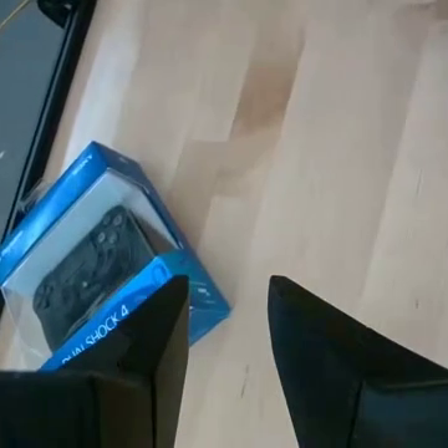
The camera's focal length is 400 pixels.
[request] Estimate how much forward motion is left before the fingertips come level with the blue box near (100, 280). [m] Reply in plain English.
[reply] Along the gripper's pointing direction, the blue box near (100, 280) lies ahead of the fingertips by 0.214 meters.
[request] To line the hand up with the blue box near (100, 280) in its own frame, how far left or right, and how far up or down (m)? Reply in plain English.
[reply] The alignment correction needed for the blue box near (100, 280) in the tool frame is 0.089 meters left and 0.105 meters down.
